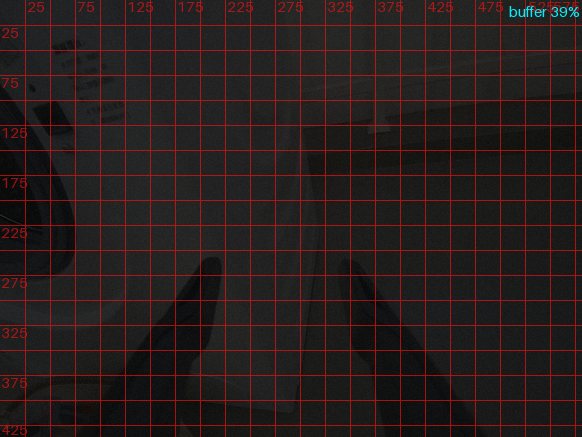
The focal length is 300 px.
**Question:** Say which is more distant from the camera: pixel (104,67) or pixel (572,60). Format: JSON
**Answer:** {"answer": "pixel (572,60)"}

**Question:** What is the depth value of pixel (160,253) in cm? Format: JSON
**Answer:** {"answer_cm": 23.4}

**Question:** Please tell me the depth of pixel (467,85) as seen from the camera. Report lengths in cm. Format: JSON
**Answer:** {"answer_cm": 96.1}

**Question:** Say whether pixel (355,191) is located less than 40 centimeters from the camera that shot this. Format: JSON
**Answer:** {"answer": false}

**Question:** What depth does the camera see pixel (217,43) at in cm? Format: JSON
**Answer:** {"answer_cm": 23.3}

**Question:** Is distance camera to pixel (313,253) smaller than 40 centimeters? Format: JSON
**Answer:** {"answer": false}

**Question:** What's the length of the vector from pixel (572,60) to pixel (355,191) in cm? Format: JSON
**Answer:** {"answer_cm": 65.9}

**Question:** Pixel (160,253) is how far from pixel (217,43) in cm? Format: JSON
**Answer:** {"answer_cm": 17.5}

